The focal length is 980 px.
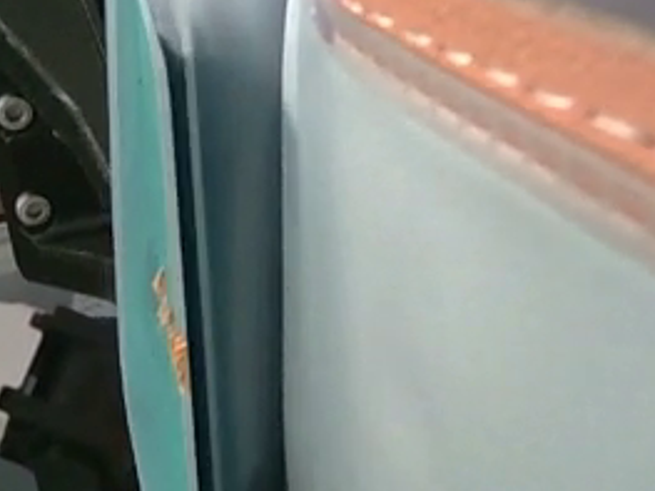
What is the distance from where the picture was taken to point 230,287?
0.310 feet

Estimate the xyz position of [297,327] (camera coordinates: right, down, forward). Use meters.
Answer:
(-0.003, 0.008, 0.095)

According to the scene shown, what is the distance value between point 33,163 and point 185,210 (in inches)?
4.09

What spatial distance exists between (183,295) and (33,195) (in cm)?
10.4

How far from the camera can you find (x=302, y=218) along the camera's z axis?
9.2cm

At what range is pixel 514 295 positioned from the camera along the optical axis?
7.7 cm

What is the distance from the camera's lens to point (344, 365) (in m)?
0.09

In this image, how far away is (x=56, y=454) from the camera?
466mm

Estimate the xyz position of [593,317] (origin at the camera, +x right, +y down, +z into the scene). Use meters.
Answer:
(0.019, 0.005, 0.074)

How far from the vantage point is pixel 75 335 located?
0.49 m

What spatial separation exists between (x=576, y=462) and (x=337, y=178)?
0.03 metres

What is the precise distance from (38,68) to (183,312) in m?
0.08

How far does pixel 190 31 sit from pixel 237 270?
0.02 metres

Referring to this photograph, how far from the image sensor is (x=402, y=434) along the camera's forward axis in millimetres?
85

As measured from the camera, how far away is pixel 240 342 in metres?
0.10

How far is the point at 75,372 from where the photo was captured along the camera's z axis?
1.568 feet

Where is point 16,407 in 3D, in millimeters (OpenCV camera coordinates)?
(-150, 78, 457)
